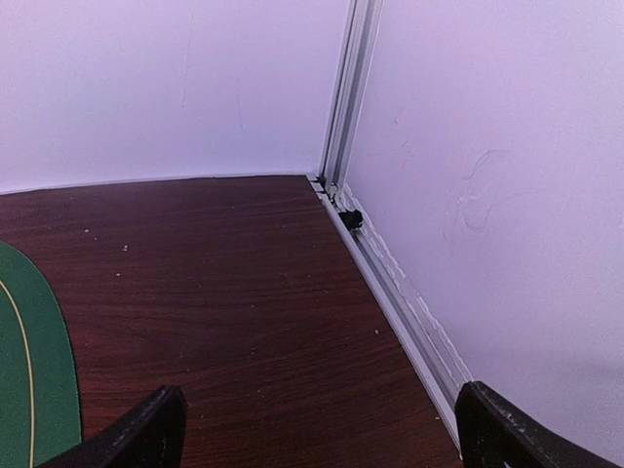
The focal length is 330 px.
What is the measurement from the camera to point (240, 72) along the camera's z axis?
1.219 ft

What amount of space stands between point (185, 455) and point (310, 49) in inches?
17.10

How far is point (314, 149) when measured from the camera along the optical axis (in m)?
0.469

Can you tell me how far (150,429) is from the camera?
2.91 inches

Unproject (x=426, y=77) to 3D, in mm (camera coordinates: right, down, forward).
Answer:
(108, -152, 291)

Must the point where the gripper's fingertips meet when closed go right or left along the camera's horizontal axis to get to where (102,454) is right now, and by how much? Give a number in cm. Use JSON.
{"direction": "left", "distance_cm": 5.0}

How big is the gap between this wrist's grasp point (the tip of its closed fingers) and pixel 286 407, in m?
0.118

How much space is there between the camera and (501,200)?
22.1 centimetres

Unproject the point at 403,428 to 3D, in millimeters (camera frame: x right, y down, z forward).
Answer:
(58, 131, 189)

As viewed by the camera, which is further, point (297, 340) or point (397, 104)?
point (397, 104)

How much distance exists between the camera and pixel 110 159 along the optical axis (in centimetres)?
37.7

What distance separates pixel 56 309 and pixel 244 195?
24.2 cm

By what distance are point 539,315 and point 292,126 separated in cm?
37.2

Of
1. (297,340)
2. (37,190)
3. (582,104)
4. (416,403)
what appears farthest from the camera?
(37,190)

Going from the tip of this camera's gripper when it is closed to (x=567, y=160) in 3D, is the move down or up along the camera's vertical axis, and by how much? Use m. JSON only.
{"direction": "up", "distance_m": 0.099}

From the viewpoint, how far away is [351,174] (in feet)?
1.510

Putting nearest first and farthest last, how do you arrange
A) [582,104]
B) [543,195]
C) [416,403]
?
[582,104], [543,195], [416,403]

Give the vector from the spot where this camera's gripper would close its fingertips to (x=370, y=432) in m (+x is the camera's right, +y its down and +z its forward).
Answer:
(0.033, 0.075, 0.093)

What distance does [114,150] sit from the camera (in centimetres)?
37.3

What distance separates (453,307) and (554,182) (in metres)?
0.143

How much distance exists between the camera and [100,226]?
29.4 centimetres

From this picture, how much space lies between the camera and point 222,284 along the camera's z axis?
0.269 meters

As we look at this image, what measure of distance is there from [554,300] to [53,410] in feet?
1.104

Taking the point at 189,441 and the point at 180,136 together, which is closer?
the point at 189,441

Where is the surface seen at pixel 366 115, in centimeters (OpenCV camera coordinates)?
(6.5, -15.2, 41.4)

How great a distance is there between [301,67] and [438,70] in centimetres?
18.8
